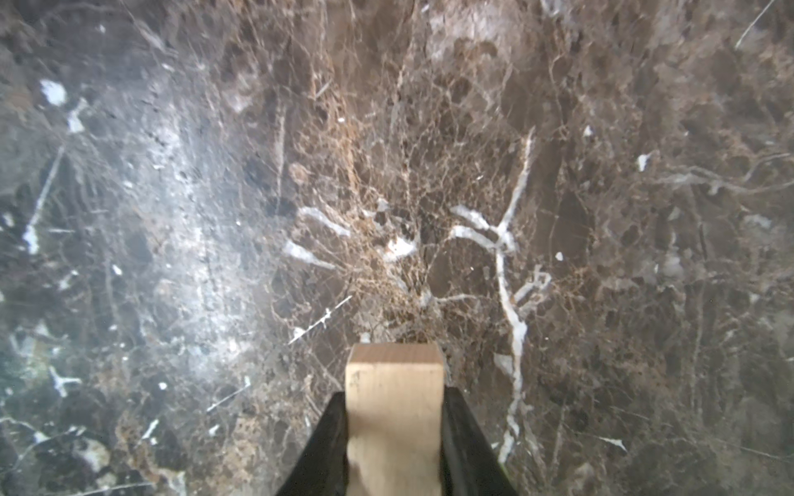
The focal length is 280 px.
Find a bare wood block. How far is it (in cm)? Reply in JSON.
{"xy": [393, 374], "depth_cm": 8.1}
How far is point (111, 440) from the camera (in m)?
0.126
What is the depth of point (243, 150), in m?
0.117
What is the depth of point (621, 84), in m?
0.127
